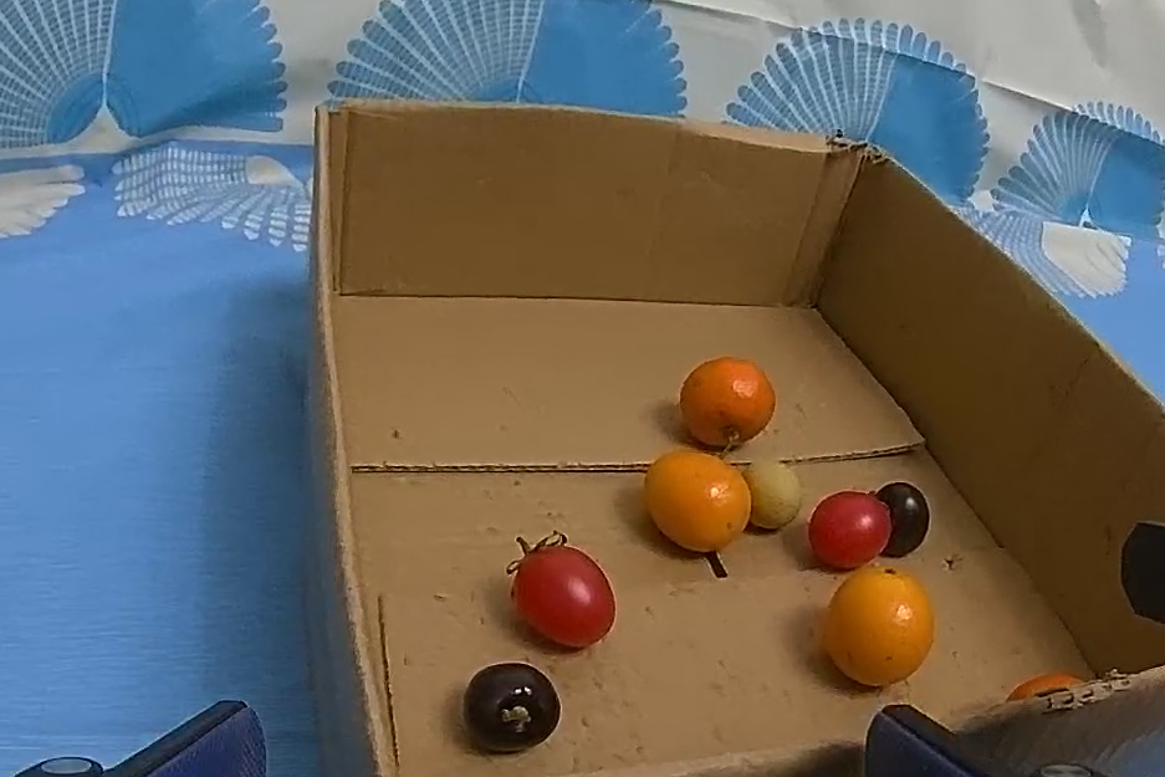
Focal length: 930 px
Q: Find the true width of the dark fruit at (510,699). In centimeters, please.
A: About 2.8 cm.
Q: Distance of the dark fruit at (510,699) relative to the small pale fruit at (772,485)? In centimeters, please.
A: About 14.8 cm.
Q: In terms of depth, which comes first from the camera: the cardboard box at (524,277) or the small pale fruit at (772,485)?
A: The small pale fruit.
